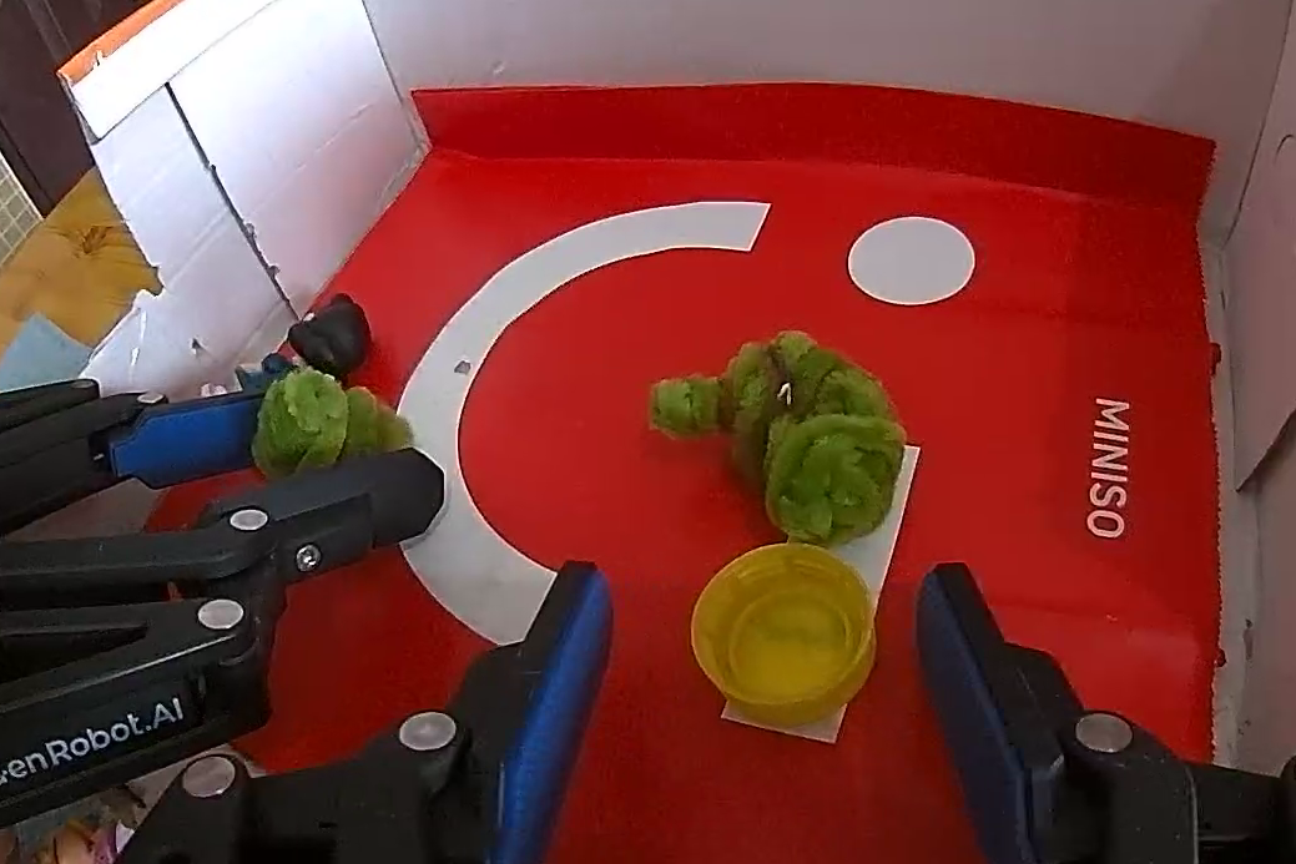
* **measured depth of the small yellow cup at pixel (782, 628):** 12.6 cm
* **object width the small yellow cup at pixel (782, 628):** 3.0 cm
